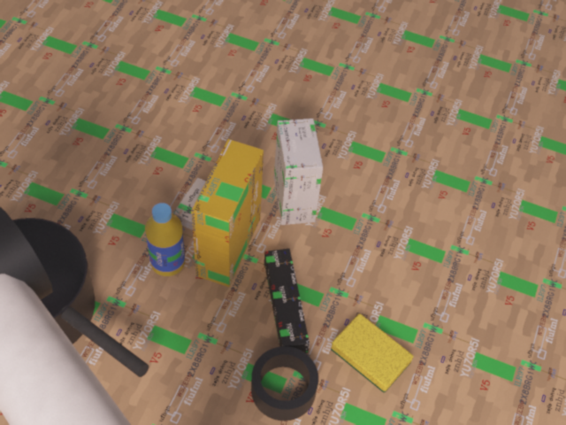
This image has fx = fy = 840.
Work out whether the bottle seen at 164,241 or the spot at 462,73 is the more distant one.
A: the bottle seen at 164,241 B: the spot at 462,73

B

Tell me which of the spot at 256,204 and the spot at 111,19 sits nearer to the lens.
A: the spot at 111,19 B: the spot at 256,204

B

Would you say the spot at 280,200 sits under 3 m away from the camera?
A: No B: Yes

B

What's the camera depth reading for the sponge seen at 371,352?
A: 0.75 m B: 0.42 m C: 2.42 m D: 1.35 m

D

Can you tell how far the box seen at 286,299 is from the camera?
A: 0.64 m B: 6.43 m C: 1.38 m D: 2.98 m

C

